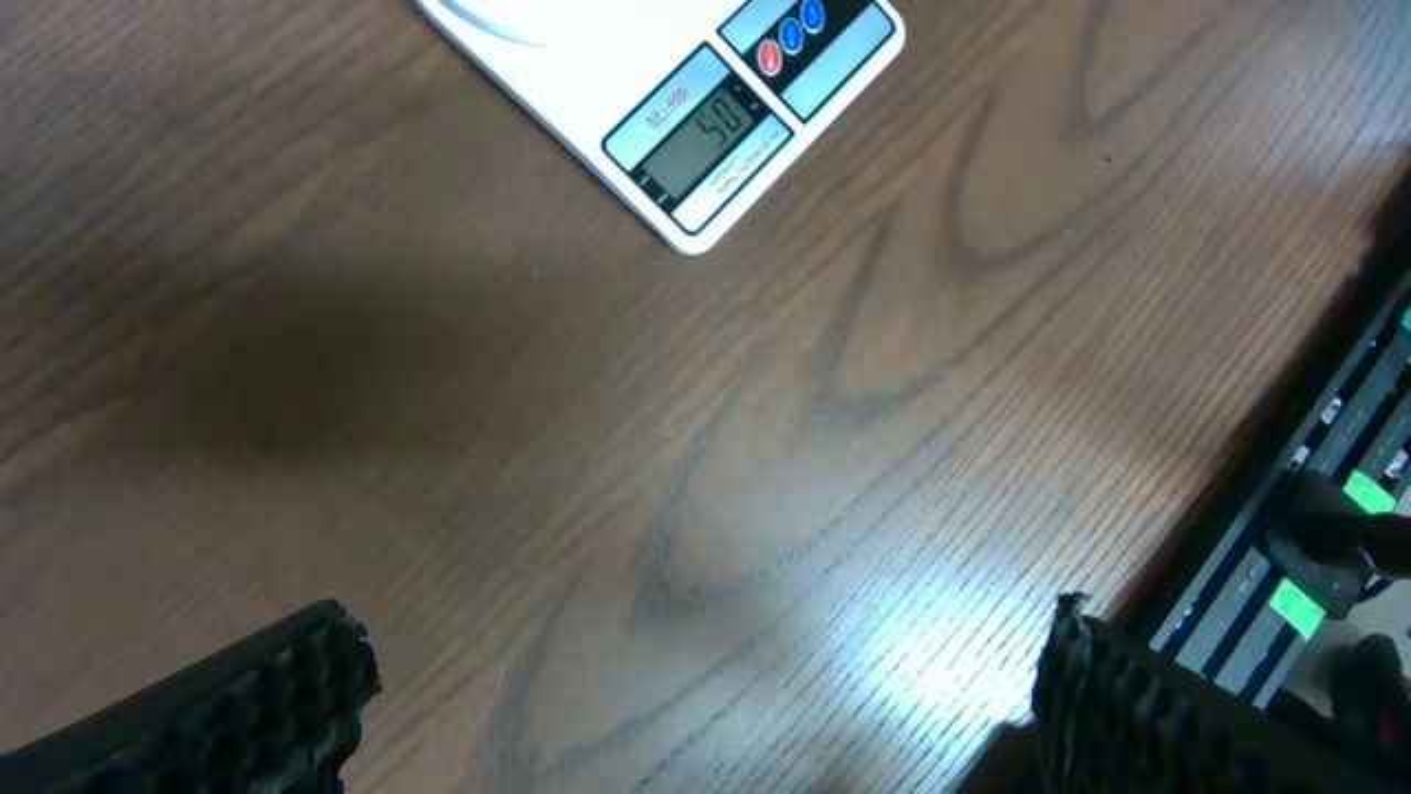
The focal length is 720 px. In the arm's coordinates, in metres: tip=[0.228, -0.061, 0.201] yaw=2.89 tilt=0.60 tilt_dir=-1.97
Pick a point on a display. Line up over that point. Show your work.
Display: at (717, 124)
Going straight down, the gripper lands at: (657, 544)
Gap right in the image ~ 0.021 m
Gap up in the image ~ 0.179 m
Image right, in the arm's axes = (cos(yaw), sin(yaw)) = (cos(2.89), sin(2.89)) = (-0.969, 0.249)
Image up, in the arm's axes = (-sin(yaw), cos(yaw)) = (-0.249, -0.969)
Move = gap right * image right + gap up * image up = 0.021 * (-0.969, 0.249) + 0.179 * (-0.249, -0.969) = (-0.065, -0.168) m
New position = tip + move = (0.228, -0.061) + (-0.065, -0.168) = (0.163, -0.229) m
Length of the move = sqrt((-0.065)**2 + (-0.168)**2) = 0.180 m
Lined up to begin with (within 0.02 m)? 0.180 >= 0.02, so no
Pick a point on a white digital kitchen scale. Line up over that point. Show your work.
White digital kitchen scale: at (688, 89)
Going straight down, the gripper lands at: (657, 544)
Gap right in the image ~ 0.008 m
Gap up in the image ~ 0.193 m
Image right, in the arm's axes = (cos(yaw), sin(yaw)) = (cos(2.89), sin(2.89)) = (-0.969, 0.249)
Image up, in the arm's axes = (-sin(yaw), cos(yaw)) = (-0.249, -0.969)
Move = gap right * image right + gap up * image up = 0.008 * (-0.969, 0.249) + 0.193 * (-0.249, -0.969) = (-0.056, -0.185) m
New position = tip + move = (0.228, -0.061) + (-0.056, -0.185) = (0.172, -0.246) m
Length of the move = sqrt((-0.056)**2 + (-0.185)**2) = 0.193 m
Lined up to begin with (within 0.02 m)? 0.193 >= 0.02, so no
